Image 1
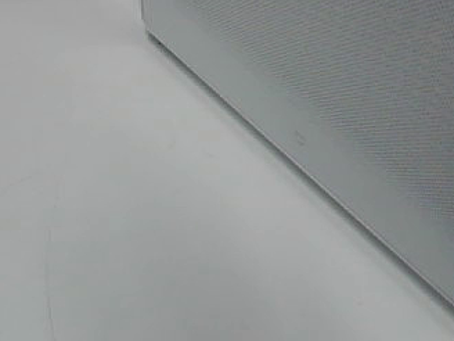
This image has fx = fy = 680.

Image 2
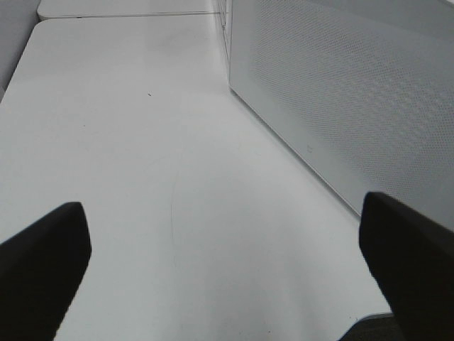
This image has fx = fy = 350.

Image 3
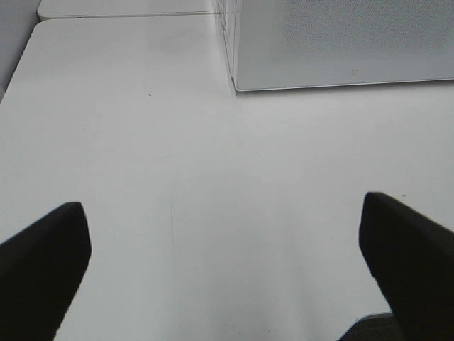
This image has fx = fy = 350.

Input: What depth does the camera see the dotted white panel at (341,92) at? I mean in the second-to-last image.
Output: 13.3 inches
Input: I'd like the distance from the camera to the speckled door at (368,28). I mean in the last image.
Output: 18.4 inches
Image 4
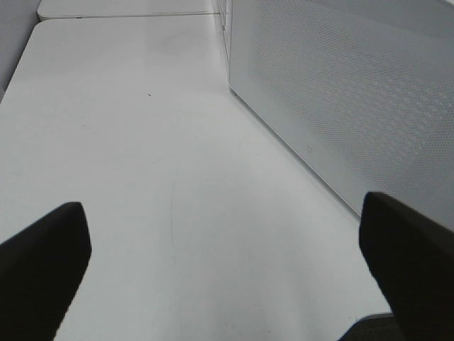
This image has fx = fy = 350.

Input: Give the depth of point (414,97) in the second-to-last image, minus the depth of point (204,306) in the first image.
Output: 5.4 inches
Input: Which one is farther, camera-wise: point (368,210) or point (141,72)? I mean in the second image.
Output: point (141,72)
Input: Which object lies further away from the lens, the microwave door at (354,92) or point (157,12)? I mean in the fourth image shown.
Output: point (157,12)
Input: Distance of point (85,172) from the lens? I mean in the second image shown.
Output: 17.5 inches
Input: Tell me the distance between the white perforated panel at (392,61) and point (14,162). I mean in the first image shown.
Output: 10.8 inches
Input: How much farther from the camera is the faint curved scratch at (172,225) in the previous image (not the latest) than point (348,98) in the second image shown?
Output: 2.5 inches
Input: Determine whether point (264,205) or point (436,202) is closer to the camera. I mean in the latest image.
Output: point (436,202)
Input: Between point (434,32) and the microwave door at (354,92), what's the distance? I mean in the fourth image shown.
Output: 3.5 inches
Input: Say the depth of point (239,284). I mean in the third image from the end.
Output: 14.1 inches
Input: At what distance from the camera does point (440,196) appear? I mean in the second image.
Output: 11.4 inches
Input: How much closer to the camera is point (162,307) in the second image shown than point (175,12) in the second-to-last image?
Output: 14.0 inches
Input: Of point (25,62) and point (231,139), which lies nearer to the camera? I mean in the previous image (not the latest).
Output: point (231,139)
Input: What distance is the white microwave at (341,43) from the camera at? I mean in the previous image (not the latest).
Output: 18.9 inches
